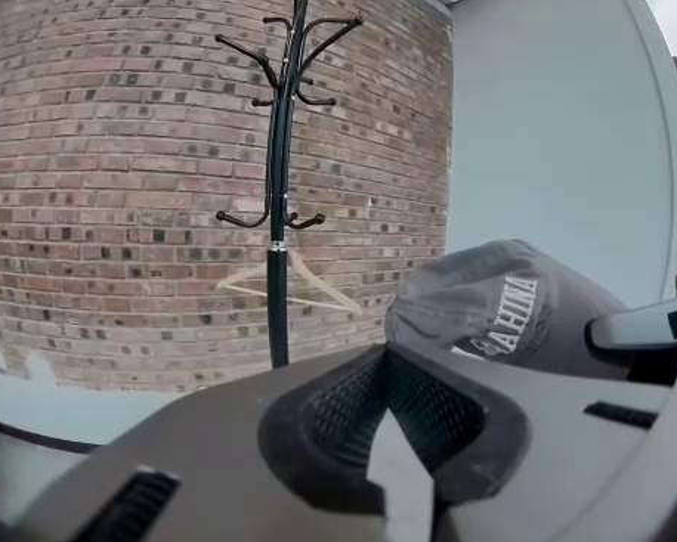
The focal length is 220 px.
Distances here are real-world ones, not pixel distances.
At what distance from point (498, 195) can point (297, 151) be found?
1027mm

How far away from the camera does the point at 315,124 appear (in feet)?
2.613

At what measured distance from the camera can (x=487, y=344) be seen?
0.145 meters

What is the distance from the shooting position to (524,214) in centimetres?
84.9

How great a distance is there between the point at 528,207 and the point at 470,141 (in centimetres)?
52.1

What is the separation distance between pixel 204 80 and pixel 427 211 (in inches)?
46.82

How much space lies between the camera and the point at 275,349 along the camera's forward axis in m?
0.635

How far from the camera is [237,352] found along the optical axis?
906mm

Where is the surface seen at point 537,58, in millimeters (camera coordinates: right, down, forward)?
(1026, -1144, 554)

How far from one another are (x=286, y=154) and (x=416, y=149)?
80.4cm

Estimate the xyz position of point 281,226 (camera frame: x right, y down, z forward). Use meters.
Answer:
(-0.146, -0.109, 0.563)

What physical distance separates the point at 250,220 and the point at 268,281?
327mm

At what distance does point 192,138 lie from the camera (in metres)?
0.655

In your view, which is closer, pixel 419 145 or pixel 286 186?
pixel 286 186

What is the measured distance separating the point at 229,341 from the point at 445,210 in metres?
1.277

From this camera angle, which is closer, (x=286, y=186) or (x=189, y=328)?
(x=286, y=186)

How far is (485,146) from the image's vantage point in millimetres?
934

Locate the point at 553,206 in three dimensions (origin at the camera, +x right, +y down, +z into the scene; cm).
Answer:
(101.6, -28.1, 72.3)

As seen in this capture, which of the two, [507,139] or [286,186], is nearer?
[286,186]

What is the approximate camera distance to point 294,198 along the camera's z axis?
0.851 m

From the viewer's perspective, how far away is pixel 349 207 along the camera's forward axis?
94.7cm
